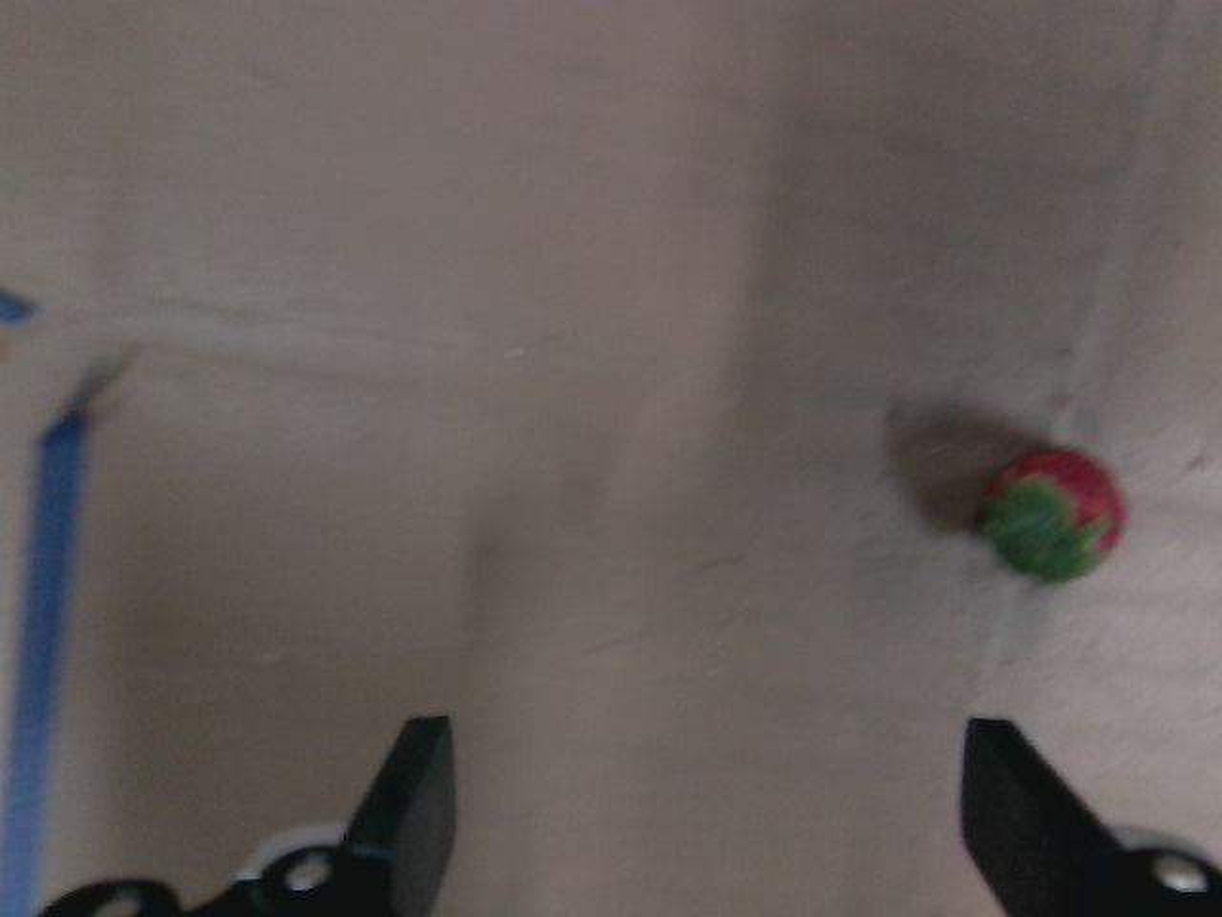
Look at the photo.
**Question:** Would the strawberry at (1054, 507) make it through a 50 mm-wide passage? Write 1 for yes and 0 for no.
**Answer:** 1

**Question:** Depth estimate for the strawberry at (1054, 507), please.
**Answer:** 233 mm.

